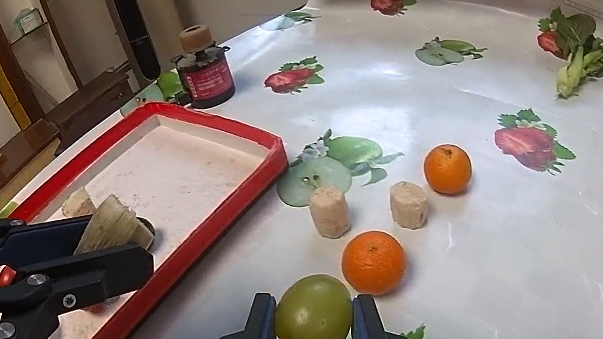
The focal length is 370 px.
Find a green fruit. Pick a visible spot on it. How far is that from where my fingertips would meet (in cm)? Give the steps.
Where the fingertips would meet: pixel (313, 312), depth ≈ 12.9 cm
Green fruit: pixel (312, 315), depth ≈ 11.3 cm
Forward = object depth - fingertip depth = 11.3 - 12.9 = -1.6 cm
Right of the fingertips ≈ 0.0 cm
Down from the fingertips ≈ -0.3 cm
Distance = √(forward² + right² + down²) = √((-1.6)² + 0.0² + (-0.3)²) = 1.6 cm
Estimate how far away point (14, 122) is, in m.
1.56
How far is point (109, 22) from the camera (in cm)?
177.7
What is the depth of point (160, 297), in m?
0.23
